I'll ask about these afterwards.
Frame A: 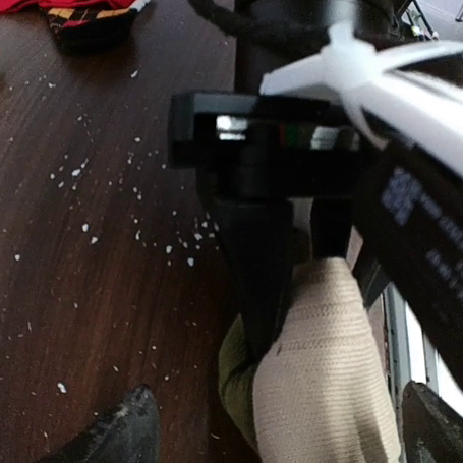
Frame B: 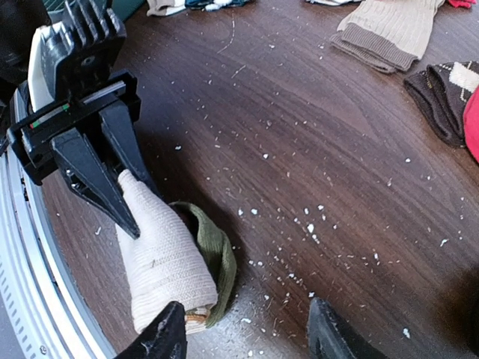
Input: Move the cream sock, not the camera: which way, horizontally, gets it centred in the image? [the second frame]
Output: right
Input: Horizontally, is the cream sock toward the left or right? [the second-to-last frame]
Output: right
